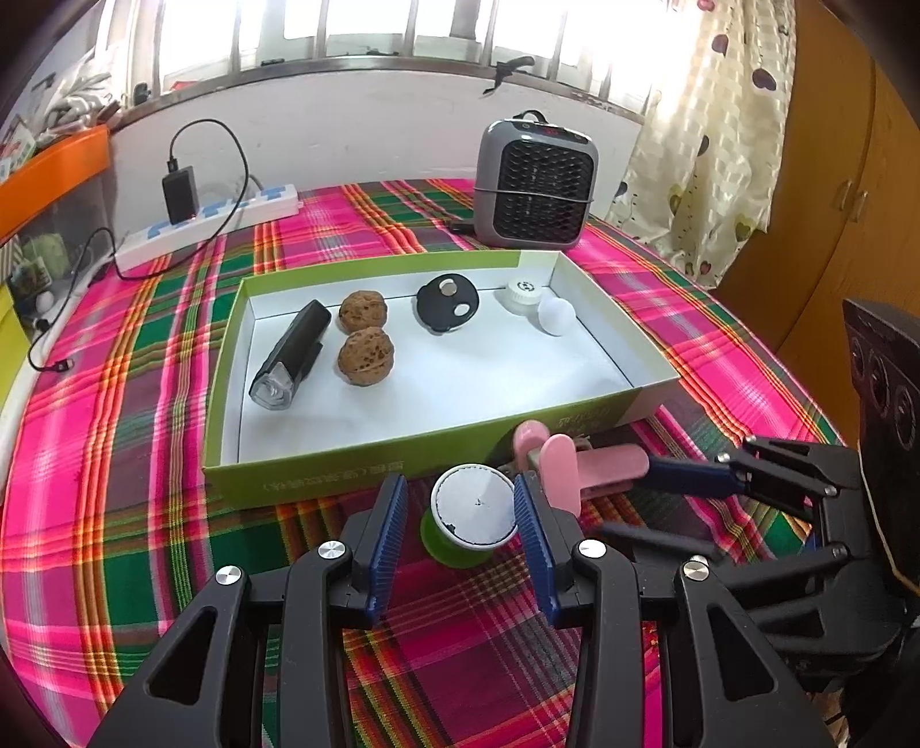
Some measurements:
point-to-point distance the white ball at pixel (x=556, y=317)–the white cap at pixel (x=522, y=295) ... 2.9 cm
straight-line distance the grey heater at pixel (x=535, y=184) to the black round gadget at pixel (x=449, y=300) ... 15.9 cm
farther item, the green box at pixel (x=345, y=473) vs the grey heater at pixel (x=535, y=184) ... the grey heater
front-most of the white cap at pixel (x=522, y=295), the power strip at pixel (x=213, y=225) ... the white cap
